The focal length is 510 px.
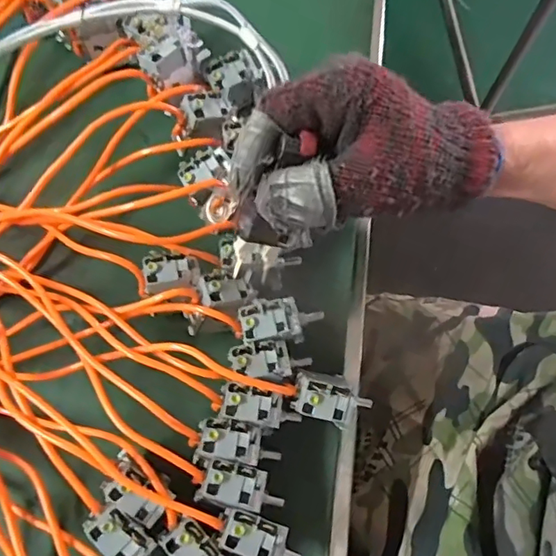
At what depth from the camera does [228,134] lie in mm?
376

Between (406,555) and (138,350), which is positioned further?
(406,555)

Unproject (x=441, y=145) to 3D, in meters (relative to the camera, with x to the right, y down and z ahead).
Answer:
(0.086, -0.069, 0.276)

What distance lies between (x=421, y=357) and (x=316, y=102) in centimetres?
27.4

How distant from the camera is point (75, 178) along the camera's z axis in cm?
41.0

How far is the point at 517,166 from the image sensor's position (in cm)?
30.1

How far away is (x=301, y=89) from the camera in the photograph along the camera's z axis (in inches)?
10.19

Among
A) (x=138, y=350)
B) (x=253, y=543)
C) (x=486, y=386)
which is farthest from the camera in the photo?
(x=486, y=386)

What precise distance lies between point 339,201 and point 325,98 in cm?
5.0

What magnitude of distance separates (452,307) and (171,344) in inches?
11.76

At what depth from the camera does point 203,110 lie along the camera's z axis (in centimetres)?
37.3

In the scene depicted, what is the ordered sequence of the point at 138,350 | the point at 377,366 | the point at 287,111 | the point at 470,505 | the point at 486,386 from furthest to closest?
the point at 377,366 > the point at 486,386 > the point at 470,505 > the point at 138,350 > the point at 287,111

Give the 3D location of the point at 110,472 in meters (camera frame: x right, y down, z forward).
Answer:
(-0.097, 0.112, 0.289)

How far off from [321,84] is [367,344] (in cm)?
28.3

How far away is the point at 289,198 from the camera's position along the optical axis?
26.1cm

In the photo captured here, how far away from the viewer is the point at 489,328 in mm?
447

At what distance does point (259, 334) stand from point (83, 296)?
0.400 feet

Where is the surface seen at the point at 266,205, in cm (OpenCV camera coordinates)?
(-0.6, -3.7, 26.4)

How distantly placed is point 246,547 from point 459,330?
266mm

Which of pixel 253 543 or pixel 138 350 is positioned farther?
pixel 138 350

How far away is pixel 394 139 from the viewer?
10.45 inches

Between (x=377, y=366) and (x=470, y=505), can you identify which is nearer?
(x=470, y=505)

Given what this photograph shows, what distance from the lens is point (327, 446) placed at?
35.4 centimetres
